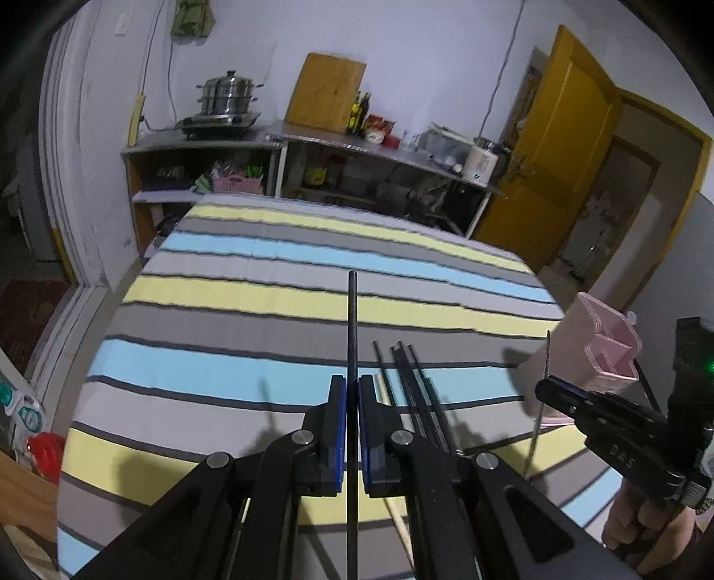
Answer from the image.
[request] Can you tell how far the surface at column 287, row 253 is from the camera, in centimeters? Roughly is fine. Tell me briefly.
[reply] The camera sees the surface at column 287, row 253 at a depth of 37 cm.
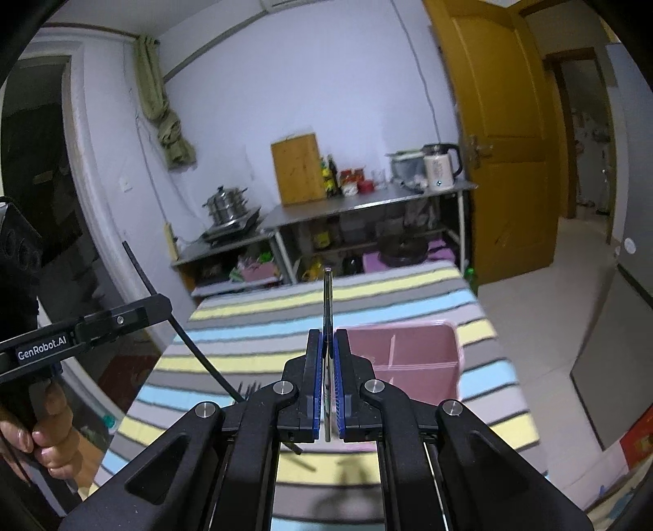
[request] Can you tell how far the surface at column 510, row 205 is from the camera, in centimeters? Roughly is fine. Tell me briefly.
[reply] The camera sees the surface at column 510, row 205 at a depth of 121 cm.
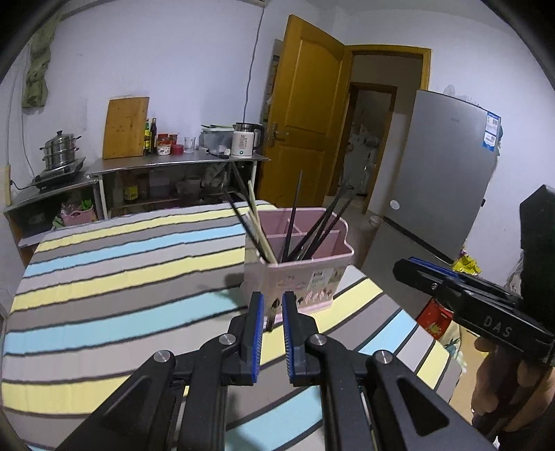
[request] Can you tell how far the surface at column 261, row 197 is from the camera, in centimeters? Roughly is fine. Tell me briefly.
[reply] The camera sees the surface at column 261, row 197 at a depth of 167 cm.
